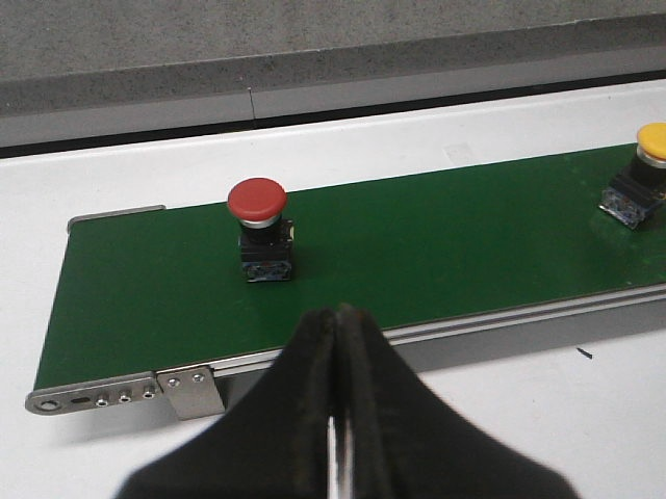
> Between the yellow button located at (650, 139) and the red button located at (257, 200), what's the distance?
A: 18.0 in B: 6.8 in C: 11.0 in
C: 11.0 in
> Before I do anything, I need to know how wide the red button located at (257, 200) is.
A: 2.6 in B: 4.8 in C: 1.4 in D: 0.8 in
C: 1.4 in
